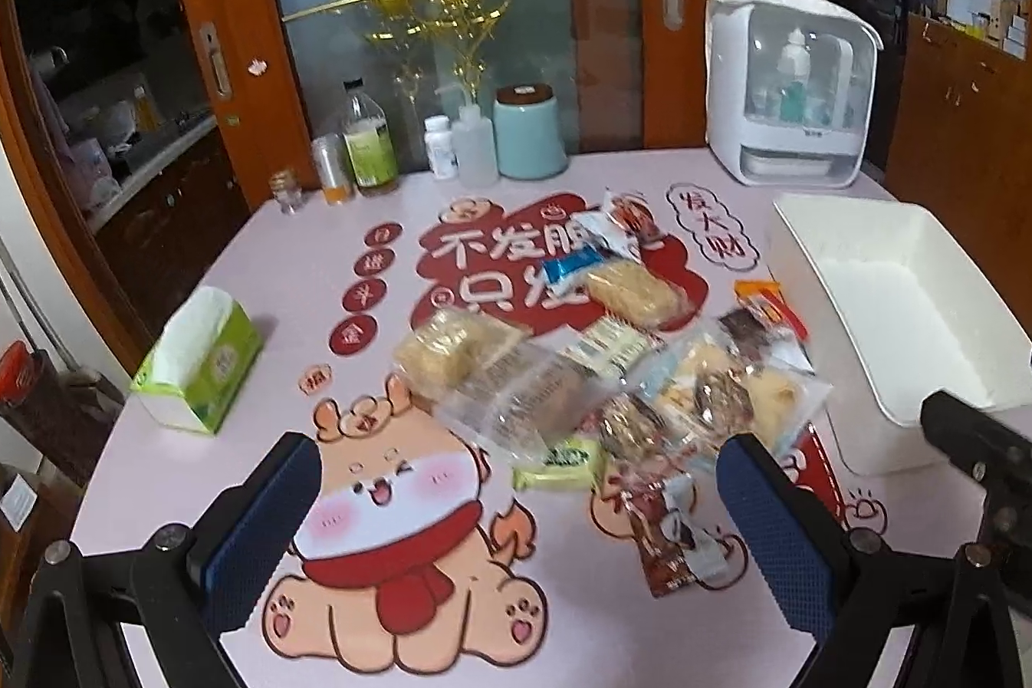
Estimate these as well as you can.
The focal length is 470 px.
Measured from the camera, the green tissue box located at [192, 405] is 36.0 cm away.
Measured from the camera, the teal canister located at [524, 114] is 64.9 cm away.
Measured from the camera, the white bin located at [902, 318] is 40.4 cm away.
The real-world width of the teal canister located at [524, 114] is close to 9.8 cm.
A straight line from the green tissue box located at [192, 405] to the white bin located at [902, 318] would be 75.0 cm long.
